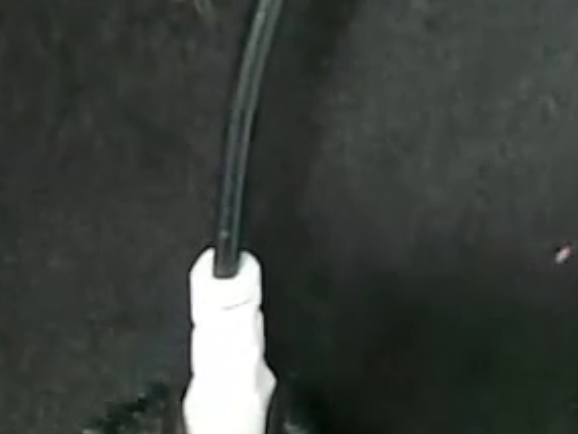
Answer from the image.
Along the viewing direction, how far away is the spot at (179, 45)? Use centimetres. Format: JSON -> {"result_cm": 10.7}
Give me the depth of the spot at (94, 236). Use centimetres. Format: JSON -> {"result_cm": 11.7}
Does the spot at (499, 165) lie beyond 7 centimeters of the camera? Format: JSON -> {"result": true}
Camera-to-spot at (410, 250) range? Use centimetres. Format: JSON -> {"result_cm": 11.8}
Tell me the distance from the camera to the spot at (51, 266). Use centimetres. Format: JSON -> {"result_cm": 11.9}
From this vantage point, how far off is the spot at (495, 232)? Use centimetres. Format: JSON -> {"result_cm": 11.7}
distance from camera to the spot at (228, 345)? Use centimetres. Format: JSON -> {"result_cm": 11.3}
